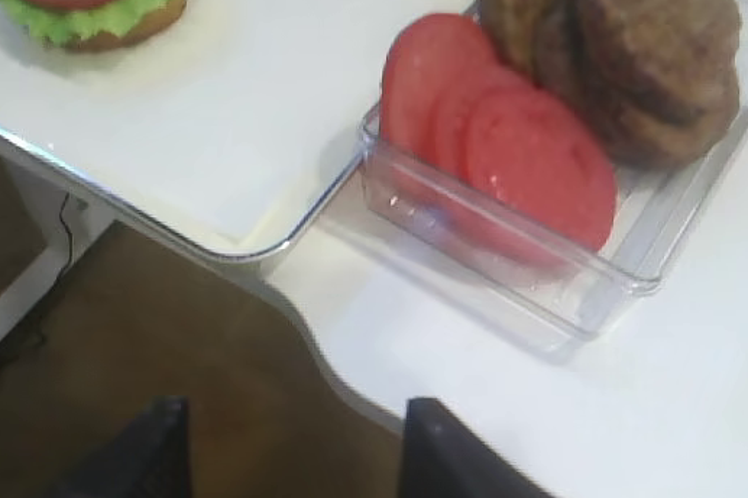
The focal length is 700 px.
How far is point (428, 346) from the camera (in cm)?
29.8
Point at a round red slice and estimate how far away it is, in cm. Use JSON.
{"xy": [533, 155], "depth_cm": 30.1}
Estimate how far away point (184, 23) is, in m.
0.393
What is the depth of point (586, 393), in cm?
29.0
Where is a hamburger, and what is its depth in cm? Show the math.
Location: (91, 15)
Edges: (7, 15), (181, 15)
Span in the image = 181 - 7 = 174 px
Actual span ≈ 8.8 cm
Depth = focal length · actual span / span in the image = 700 · 8.8 / 174 = 35.4 cm
